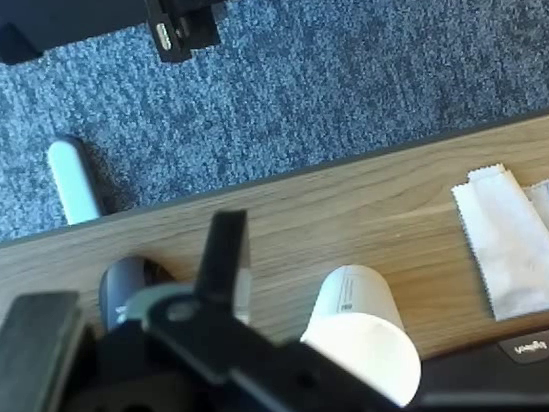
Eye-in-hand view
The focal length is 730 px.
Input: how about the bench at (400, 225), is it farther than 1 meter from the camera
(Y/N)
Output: N.
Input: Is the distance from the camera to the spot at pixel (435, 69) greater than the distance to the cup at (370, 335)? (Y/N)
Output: Y.
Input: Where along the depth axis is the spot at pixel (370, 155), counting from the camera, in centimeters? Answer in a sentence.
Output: The range from the camera to the spot at pixel (370, 155) is 57.6 centimeters.
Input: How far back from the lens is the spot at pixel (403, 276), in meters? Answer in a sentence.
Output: The spot at pixel (403, 276) lies at roughly 0.599 meters from the camera.
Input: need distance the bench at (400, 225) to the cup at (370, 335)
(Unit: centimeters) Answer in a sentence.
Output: The estimated distance from the cup at (370, 335) to the bench at (400, 225) is 11.5 centimeters.
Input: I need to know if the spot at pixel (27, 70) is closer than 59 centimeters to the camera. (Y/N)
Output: N.
